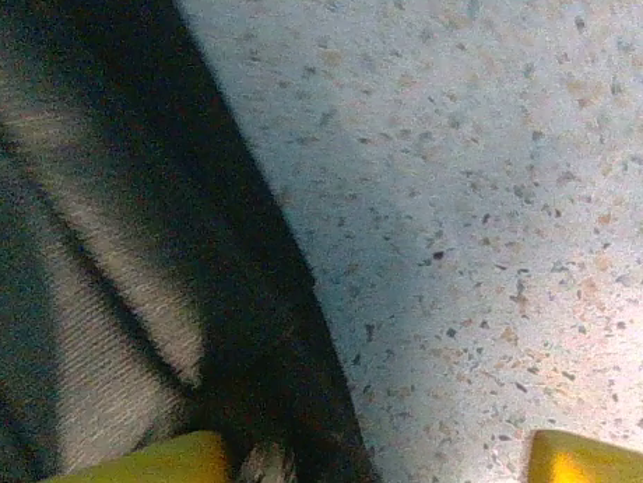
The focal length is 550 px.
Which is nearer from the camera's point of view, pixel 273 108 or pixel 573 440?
pixel 573 440

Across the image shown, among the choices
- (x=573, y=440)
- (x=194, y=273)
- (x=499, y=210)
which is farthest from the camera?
(x=499, y=210)

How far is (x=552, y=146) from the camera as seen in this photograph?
12.6 cm

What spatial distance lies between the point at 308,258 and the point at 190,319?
1.82 inches

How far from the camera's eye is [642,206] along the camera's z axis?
0.121 metres

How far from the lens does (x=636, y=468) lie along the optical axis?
0.070 metres

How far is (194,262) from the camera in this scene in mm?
113

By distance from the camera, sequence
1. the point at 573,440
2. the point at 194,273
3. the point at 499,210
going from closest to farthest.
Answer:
the point at 573,440 < the point at 194,273 < the point at 499,210

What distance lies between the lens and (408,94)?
0.446ft

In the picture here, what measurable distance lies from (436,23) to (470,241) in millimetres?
54

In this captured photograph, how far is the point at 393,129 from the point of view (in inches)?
5.45

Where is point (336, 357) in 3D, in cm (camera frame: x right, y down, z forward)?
(0.4, 3.1, 14.6)

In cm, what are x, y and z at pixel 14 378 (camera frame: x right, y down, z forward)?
(-6.5, 2.9, 12.0)

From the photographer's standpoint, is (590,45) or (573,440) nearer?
(573,440)

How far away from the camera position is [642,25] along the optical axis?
0.385ft

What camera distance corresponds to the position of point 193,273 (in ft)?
0.367

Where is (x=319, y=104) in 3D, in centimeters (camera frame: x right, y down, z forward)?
(0.0, -3.6, 14.4)

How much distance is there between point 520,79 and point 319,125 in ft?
0.169

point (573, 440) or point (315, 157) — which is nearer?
point (573, 440)

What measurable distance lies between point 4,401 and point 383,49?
118mm

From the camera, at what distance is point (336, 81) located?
0.465 feet

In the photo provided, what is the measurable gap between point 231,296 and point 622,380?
0.096 m

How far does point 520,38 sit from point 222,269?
87mm
